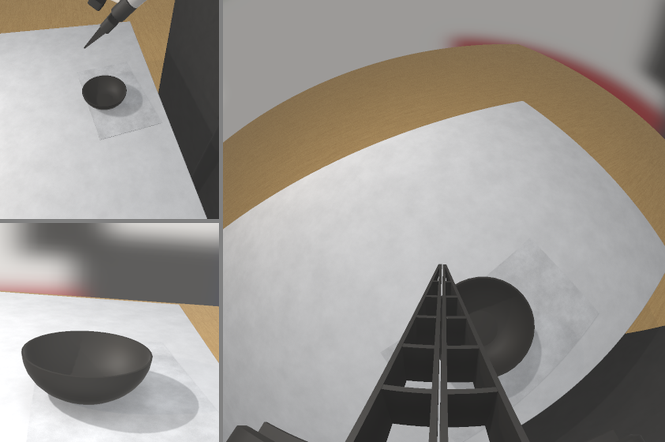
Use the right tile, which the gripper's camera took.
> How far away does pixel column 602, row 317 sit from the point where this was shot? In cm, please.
roughly 37.1 centimetres
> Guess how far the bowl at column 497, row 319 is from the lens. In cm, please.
roughly 38.8 centimetres
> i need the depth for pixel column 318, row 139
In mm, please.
roughly 2047 millimetres
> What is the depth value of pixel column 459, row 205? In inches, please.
roughly 21.0 inches
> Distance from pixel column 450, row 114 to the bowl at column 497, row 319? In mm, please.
roughly 2189 millimetres
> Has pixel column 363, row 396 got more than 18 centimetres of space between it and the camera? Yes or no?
yes
